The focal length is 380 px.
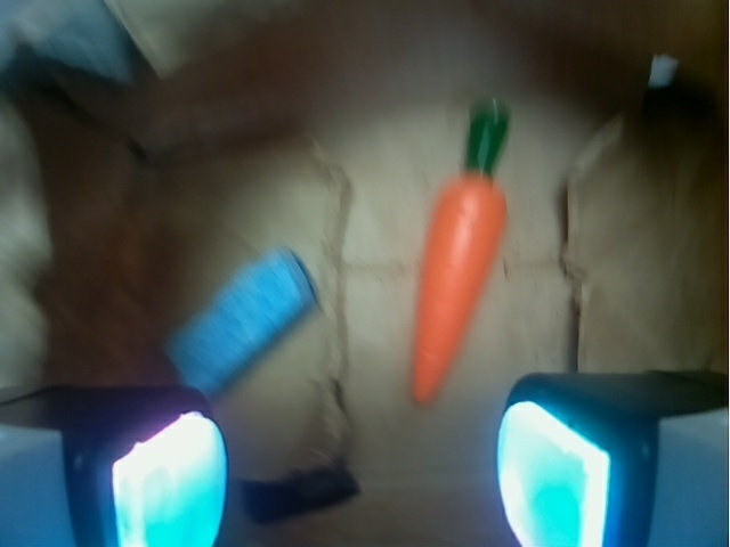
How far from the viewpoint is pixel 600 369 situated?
0.158 meters

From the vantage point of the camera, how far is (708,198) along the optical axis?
14.5cm

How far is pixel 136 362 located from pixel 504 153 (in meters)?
0.197

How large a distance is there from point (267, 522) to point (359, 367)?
0.083 meters

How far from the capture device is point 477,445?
0.531 feet

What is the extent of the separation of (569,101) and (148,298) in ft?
0.705

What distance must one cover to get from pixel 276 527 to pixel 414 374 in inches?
3.73

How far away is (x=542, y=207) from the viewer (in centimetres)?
16.7

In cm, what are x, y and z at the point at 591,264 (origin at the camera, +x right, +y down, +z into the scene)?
(10.8, -0.6, 16.2)

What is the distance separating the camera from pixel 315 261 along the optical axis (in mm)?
170

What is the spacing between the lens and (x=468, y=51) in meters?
0.158

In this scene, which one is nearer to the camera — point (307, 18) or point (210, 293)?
point (307, 18)

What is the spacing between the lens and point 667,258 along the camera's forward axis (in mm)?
158

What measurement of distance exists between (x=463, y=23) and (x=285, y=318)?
0.141 metres

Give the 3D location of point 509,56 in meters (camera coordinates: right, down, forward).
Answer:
(0.071, -0.098, 0.158)

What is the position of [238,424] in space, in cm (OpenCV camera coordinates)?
(-4.9, 6.6, 16.9)

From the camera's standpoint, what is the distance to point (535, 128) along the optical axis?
167 millimetres

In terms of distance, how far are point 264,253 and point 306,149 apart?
5.1 cm

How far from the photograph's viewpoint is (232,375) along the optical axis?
0.510 ft
